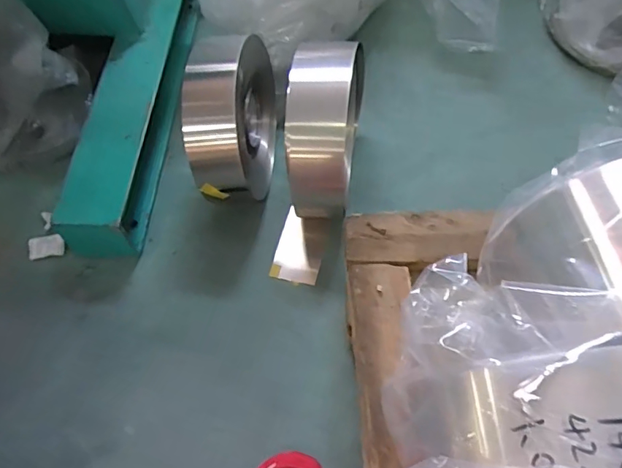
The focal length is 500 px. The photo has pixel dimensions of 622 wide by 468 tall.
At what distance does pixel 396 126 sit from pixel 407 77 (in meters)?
0.134

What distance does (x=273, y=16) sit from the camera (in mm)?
828

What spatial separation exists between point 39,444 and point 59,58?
0.564 metres

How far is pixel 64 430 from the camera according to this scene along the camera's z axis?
656 millimetres

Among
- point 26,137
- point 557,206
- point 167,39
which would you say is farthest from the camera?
point 167,39

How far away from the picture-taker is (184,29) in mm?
970

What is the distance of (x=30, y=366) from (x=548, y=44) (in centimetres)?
109.6

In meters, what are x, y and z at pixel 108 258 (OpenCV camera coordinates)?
(-0.312, 0.038, 0.770)

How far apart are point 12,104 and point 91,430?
50.5cm

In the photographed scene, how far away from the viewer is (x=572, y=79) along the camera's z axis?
3.229ft

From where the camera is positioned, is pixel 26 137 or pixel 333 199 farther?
pixel 26 137

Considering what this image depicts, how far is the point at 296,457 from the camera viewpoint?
614mm

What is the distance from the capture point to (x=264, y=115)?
835 millimetres

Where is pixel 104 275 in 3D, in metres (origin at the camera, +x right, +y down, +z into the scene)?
(-0.314, 0.063, 0.759)

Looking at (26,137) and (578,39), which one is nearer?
(26,137)

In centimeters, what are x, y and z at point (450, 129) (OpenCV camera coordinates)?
(26.1, -19.5, 93.9)

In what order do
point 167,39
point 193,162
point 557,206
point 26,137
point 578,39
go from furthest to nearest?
1. point 578,39
2. point 167,39
3. point 26,137
4. point 193,162
5. point 557,206

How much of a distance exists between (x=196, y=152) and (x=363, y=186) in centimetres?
30.5

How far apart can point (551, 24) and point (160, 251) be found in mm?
900

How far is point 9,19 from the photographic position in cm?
75.0

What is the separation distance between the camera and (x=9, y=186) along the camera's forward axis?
884mm

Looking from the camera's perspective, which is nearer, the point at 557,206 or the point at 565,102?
the point at 557,206

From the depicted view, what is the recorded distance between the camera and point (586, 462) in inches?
11.61
